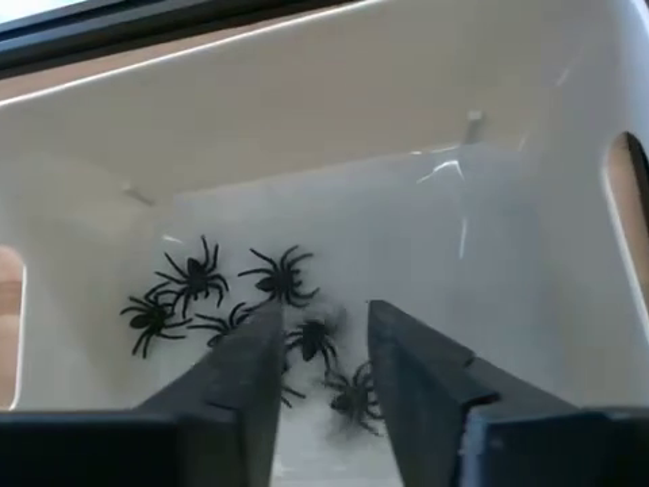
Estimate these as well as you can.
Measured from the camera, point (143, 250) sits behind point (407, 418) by 0.115m.
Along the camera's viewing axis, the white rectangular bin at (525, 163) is 0.169m out.
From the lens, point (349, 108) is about 0.154m away.
